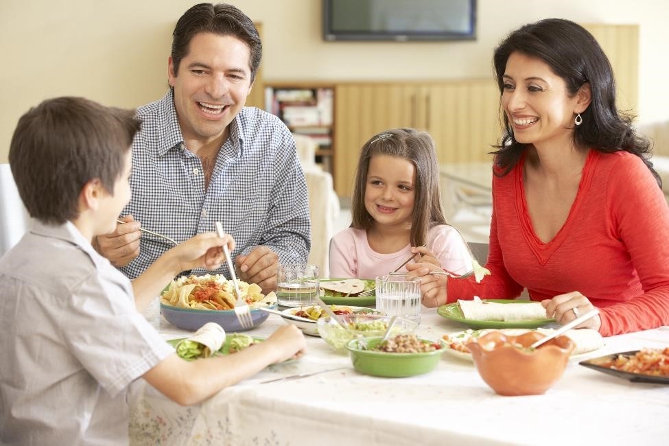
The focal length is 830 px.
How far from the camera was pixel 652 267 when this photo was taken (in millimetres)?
1783

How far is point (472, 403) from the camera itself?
123 cm

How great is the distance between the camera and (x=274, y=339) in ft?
4.54

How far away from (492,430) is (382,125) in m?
7.54

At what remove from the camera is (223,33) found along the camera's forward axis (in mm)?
2248

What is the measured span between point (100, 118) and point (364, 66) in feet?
24.6

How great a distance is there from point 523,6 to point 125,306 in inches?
319

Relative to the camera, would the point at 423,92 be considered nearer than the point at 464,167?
No

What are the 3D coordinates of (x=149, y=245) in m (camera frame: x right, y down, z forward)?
(-0.51, 0.06, 2.29)

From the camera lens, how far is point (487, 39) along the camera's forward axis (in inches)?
340

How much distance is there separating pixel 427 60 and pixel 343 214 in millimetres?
1887

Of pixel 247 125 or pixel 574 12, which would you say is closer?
pixel 247 125

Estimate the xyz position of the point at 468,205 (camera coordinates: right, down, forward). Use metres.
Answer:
(1.12, -0.15, 6.95)

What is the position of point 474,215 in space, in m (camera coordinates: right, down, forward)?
(1.35, -0.07, 8.04)

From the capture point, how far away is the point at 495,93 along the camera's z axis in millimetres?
8438

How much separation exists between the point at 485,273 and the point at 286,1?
23.3 feet

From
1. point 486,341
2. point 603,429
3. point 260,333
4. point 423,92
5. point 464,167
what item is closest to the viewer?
point 603,429

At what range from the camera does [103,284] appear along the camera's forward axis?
127 cm

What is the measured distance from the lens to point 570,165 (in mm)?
1999

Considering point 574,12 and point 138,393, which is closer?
point 138,393

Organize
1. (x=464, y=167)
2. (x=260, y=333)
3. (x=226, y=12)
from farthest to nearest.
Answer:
(x=464, y=167) > (x=226, y=12) > (x=260, y=333)

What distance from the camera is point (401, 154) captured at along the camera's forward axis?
2.41 metres

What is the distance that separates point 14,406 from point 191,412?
0.91 feet
